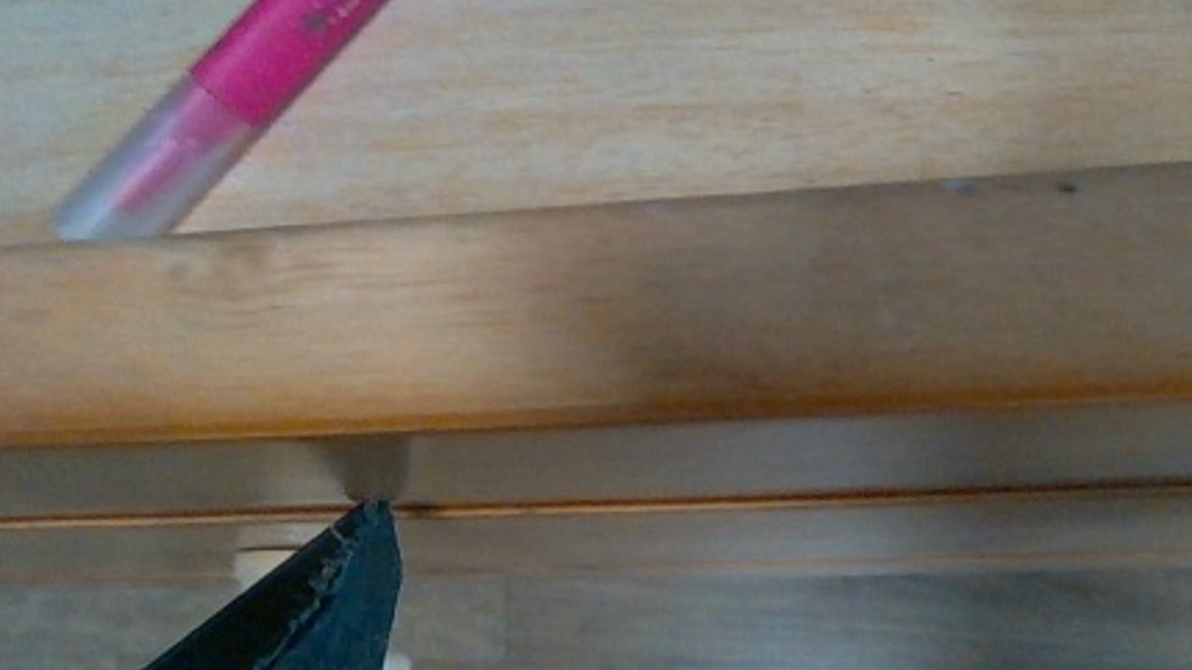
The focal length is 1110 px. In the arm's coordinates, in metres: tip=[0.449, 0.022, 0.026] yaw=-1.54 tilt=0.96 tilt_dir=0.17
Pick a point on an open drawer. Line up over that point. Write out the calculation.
Open drawer: pixel (682, 321)
Spot straight below the gripper: (824, 523)
Gap right in the image ≈ -0.006 m
Gap up in the image ≈ 0.006 m
Image right, in the arm's axes = (cos(yaw), sin(yaw)) = (cos(-1.54), sin(-1.54)) = (0.031, -1.000)
Image up, in the arm's axes = (-sin(yaw), cos(yaw)) = (1.000, 0.031)
Move = gap right * image right + gap up * image up = -0.006 * (0.031, -1.000) + 0.006 * (1.000, 0.031) = (0.006, 0.006) m
Goal = tip + move = (0.449, 0.022) + (0.006, 0.006) = (0.455, 0.028) m
Distance to move = sqrt(0.006^2 + 0.006^2) = 0.008 m
Lined up before moving (within 0.02 m)? 0.008 < 0.02, so yes
